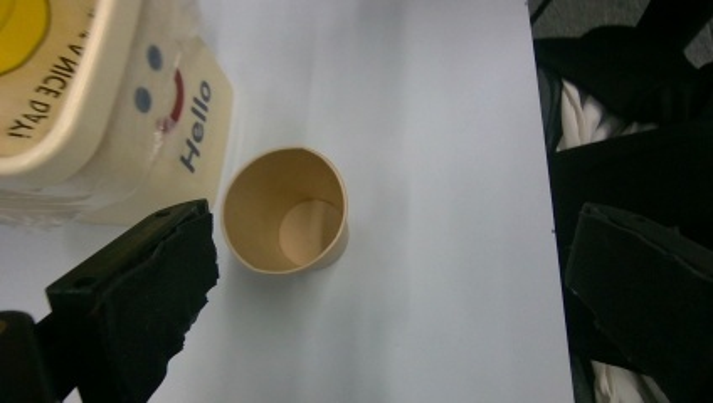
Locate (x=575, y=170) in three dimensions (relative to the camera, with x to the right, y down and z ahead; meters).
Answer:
(0.171, -0.024, 0.280)

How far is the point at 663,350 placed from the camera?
2.67 inches

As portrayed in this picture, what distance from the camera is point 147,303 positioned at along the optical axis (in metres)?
0.067

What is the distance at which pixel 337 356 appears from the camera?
25.4 cm

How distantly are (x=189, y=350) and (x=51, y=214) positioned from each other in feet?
0.422

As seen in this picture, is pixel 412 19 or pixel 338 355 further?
pixel 412 19

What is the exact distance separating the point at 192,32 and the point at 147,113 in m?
0.075

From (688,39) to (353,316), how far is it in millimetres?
457

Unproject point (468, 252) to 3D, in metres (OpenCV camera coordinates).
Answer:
(0.082, 0.038, 0.264)

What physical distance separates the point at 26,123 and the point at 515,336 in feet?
1.286

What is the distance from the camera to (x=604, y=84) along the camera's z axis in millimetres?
308

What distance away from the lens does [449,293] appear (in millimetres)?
258

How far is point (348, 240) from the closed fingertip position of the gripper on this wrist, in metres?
0.165

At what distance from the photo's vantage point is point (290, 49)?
0.326 meters

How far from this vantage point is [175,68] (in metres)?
0.226

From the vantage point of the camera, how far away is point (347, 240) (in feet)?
0.882

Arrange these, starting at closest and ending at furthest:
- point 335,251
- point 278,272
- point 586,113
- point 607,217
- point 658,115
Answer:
point 607,217 < point 278,272 < point 335,251 < point 658,115 < point 586,113

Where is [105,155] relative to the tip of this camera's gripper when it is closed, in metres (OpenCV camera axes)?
(-0.133, -0.029, 0.064)

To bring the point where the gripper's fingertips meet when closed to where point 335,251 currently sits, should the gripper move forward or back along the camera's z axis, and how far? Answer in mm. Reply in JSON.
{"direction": "forward", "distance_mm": 113}

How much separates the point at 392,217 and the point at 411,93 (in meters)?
0.107

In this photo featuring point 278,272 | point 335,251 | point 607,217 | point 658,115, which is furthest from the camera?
point 658,115

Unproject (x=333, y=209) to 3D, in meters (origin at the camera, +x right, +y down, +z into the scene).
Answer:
(-0.016, 0.006, 0.282)

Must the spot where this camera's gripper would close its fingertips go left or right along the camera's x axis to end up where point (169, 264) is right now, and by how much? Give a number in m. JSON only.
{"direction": "left", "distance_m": 0.049}

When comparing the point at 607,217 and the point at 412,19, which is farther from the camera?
the point at 412,19

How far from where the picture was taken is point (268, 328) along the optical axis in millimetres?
264

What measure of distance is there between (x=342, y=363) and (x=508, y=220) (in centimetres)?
15.7

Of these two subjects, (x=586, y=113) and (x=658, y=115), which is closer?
(x=658, y=115)
